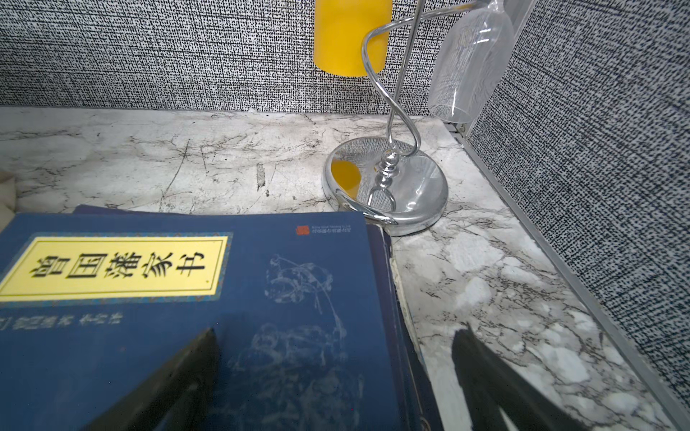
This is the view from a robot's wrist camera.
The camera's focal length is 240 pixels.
- Pixel column 196, row 288 from pixel column 173, row 162, distance? (in centimeters)
- 24.9 cm
- Estimate depth: pixel column 196, row 288. (in centimeters)
- 11.3 cm
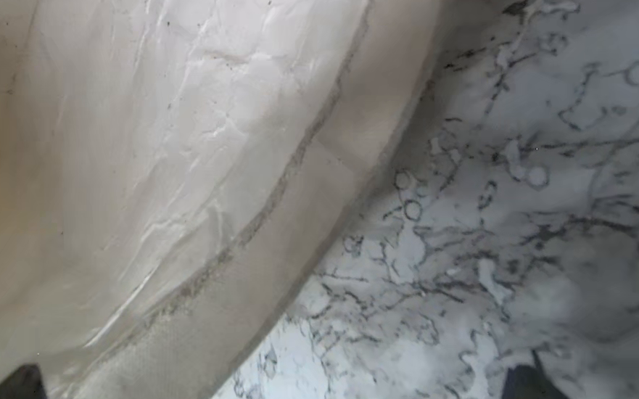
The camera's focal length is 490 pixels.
- Pixel column 499, row 147 from pixel column 154, row 137, distance? (in centimeters)
- 12.2 cm
- Estimate depth: pixel column 551, row 144. (in centimeters)
- 12.1 cm
